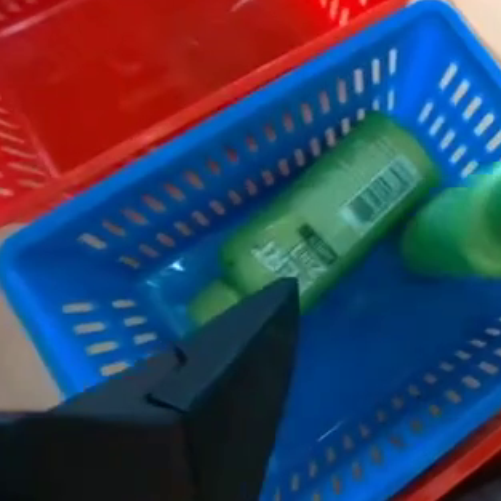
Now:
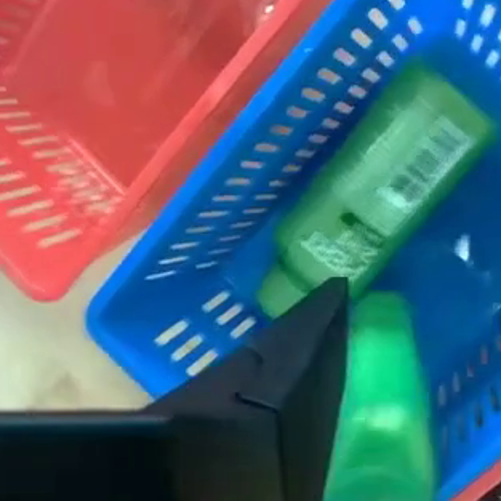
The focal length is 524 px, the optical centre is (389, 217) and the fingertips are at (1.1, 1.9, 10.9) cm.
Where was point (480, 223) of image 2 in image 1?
[407, 277]
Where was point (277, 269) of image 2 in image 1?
[214, 282]
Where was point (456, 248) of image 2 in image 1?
[381, 298]
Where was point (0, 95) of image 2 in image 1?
out of view
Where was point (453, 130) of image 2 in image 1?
[409, 167]
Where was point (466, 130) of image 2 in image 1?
[419, 169]
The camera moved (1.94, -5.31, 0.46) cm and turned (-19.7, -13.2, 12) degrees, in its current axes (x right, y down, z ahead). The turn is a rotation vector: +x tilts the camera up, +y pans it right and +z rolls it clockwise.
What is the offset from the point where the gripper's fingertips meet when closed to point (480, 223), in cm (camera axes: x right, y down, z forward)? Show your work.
Match in image 1: (407, 277)
Lens distortion: small
Without the rotation = (407, 277) rotated by (19.7, 13.2, -12) degrees = (526, 75)
Parallax in y = 75 - 223 = -148 px
Pixels from centre = 75 - 217 = -142 px
Depth = (focal length * move down - pixels from centre * move ahead) / parallax = (524 * (-5.31) - (-142) * 0.46) / (-148) = (-2782.44 - (-65.32)) / (-148) = -2717.12 / (-148) = 18.4 cm
Right of the camera = (x - centre x) * depth / focal length = (480 - 389) * 18.4 / 524 = 3.2 cm
Down from the camera = (y - centre y) * depth / focal length = (223 - 217) * 18.4 / 524 = 0.2 cm
Offset = (right, down, depth) - fingertips = (3.2, 0.2, 18.4) - (1.1, 1.9, 10.9) = (2.1, -1.7, 7.5) cm
Between the fingers? no
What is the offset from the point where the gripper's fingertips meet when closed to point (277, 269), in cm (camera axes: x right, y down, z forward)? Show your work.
Match in image 1: (214, 282)
Lens distortion: small
Without the rotation = (214, 282) rotated by (19.7, 13.2, -12) degrees = (338, 123)
Parallax in y = 123 - 269 = -146 px
Pixels from centre = 123 - 217 = -94 px
Depth = (focal length * move down - pixels from centre * move ahead) / parallax = (524 * (-5.31) - (-94) * 0.46) / (-146) = (-2782.44 - (-43.24)) / (-146) = -2739.2 / (-146) = 18.8 cm
Right of the camera = (x - centre x) * depth / focal length = (277 - 389) * 18.8 / 524 = -4.0 cm
Down from the camera = (y - centre y) * depth / focal length = (269 - 217) * 18.8 / 524 = 1.9 cm
Offset = (right, down, depth) - fingertips = (-4.0, 1.9, 18.8) - (1.1, 1.9, 10.9) = (-5.1, 0.0, 7.9) cm
Between the fingers? no
